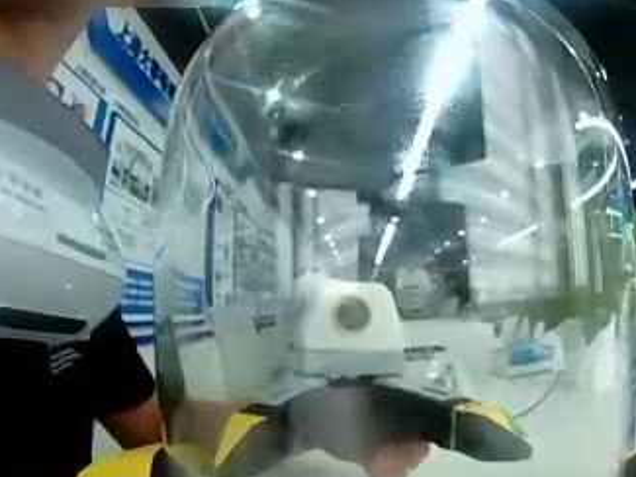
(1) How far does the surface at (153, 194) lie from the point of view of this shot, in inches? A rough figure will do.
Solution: 99in
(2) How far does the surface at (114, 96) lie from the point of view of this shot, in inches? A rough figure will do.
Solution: 77in
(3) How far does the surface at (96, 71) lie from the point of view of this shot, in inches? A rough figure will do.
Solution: 70in
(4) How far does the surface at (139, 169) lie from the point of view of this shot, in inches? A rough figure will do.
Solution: 91in
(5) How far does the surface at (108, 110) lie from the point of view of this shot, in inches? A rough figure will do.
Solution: 76in
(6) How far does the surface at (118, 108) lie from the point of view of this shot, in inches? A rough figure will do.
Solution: 80in
